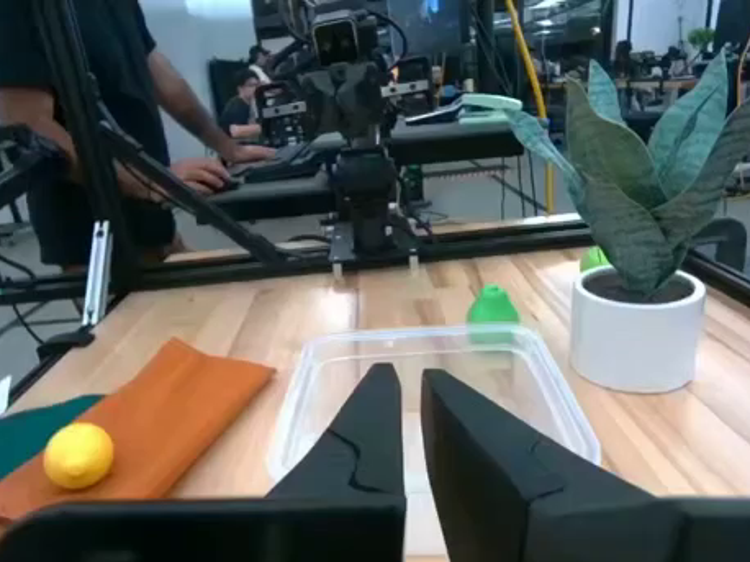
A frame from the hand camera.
Question: In standard image coordinates, is the x value of the potted plant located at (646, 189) greater than half the image width?
Answer: yes

Question: If this photo were placed immediately to the left of another photo, would the white plant pot located at (636, 338) be closer to the join than to this photo's outer edge?
Answer: yes

Question: Is the gripper's right side, from the camera's view, the side facing the potted plant?
Answer: yes

